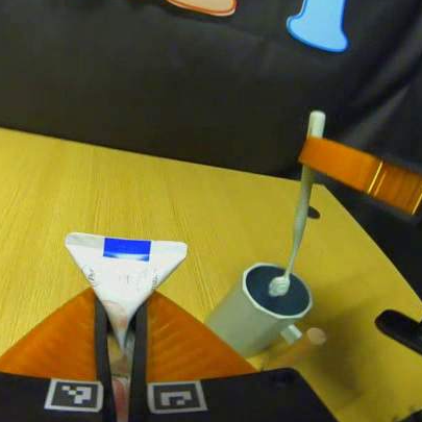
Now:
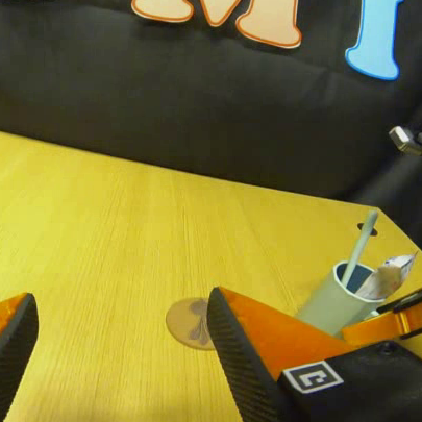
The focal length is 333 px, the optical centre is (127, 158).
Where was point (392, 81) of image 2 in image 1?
[339, 53]
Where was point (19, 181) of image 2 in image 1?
out of view
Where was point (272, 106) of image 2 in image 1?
[200, 78]
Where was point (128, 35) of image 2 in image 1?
[41, 6]
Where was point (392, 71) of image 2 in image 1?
[340, 42]
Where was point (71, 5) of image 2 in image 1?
out of view
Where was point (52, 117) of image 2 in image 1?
out of view
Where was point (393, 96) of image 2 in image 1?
[340, 68]
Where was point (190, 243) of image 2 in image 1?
[97, 229]
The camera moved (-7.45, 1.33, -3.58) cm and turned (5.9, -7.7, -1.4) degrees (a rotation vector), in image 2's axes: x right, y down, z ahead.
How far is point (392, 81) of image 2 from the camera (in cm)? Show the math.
Same point in image 1: (339, 53)
Lens distortion: too large to triangulate
Estimated depth ≈ 59.2 cm
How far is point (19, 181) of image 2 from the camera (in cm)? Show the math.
Same point in image 1: out of view, so can't triangulate
Estimated depth ≈ 52.2 cm
